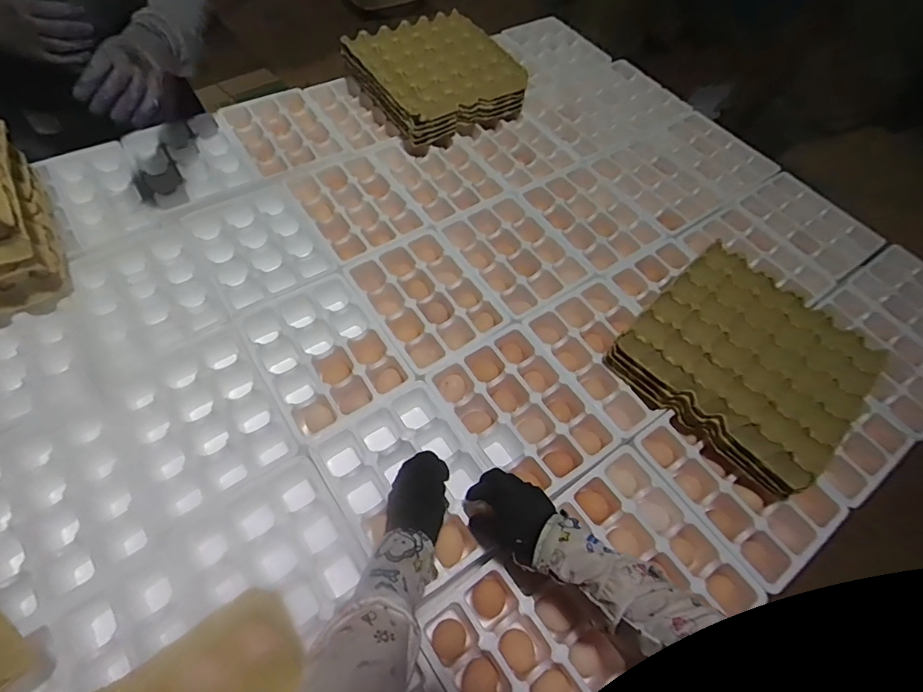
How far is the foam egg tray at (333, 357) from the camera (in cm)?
74.0
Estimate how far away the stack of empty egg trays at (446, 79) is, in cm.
102.3
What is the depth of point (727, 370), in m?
0.673
